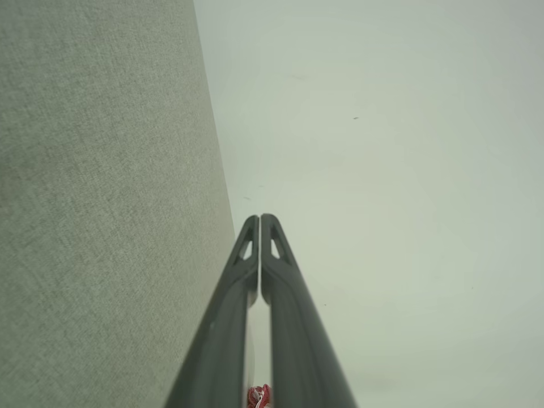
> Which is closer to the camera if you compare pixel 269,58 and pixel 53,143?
Pixel 53,143.
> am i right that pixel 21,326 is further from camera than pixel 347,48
No.
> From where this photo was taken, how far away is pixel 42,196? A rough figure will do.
~0.15 m.
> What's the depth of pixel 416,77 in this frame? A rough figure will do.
~0.48 m.
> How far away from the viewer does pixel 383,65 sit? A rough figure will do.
~0.48 m.
